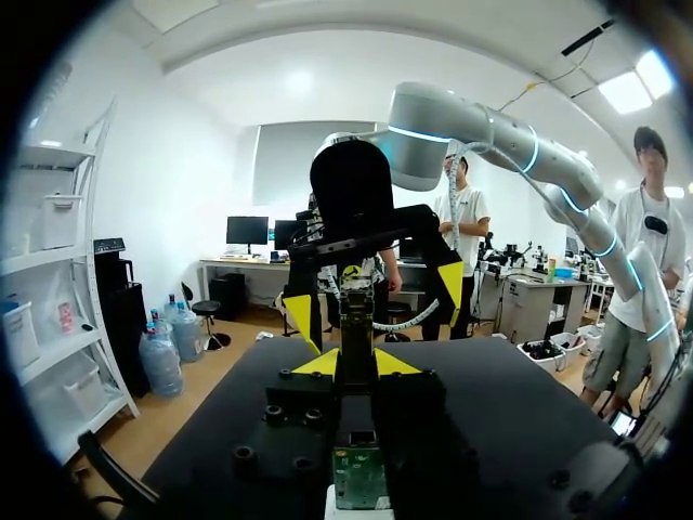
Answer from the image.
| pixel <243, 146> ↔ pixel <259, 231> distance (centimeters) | 136 |
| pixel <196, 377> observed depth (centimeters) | 122 |
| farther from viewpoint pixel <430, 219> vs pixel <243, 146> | pixel <243, 146> |
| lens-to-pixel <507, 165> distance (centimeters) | 29 |
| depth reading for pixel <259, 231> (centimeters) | 268 |
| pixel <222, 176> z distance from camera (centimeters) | 247 |
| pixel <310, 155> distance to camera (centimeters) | 272 |
